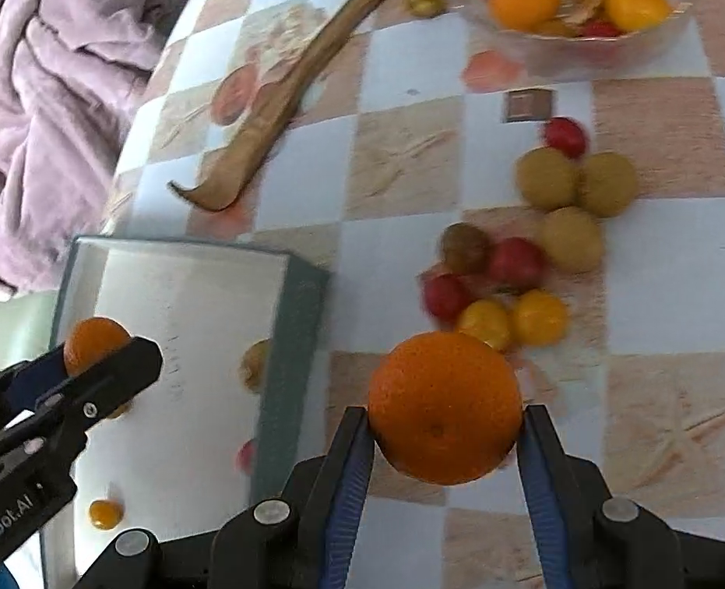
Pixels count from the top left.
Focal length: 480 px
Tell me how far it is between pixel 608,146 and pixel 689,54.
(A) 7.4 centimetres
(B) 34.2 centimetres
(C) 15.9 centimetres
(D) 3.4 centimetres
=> A
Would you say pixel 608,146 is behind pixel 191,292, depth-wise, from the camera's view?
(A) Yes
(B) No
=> B
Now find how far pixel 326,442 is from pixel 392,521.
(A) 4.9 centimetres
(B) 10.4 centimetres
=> A
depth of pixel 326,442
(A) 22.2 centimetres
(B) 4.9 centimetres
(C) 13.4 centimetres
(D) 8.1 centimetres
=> A
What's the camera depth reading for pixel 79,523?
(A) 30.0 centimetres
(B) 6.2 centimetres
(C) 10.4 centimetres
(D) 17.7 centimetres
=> A
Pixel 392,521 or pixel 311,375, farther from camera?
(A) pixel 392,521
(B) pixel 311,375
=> B
